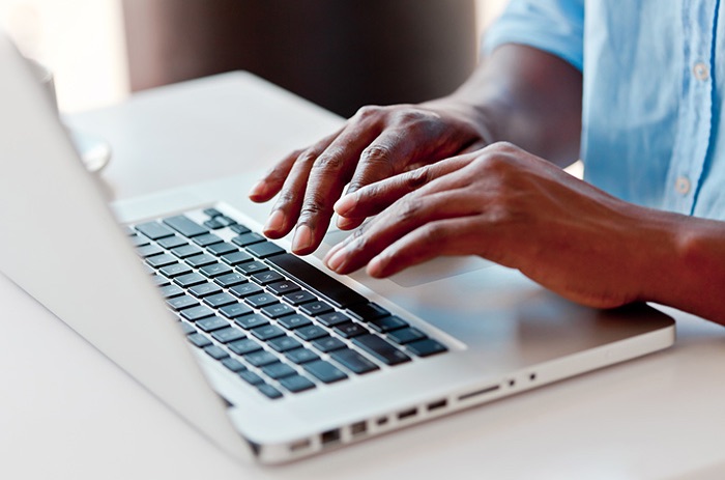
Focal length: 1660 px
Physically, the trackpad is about 11 centimeters in length.
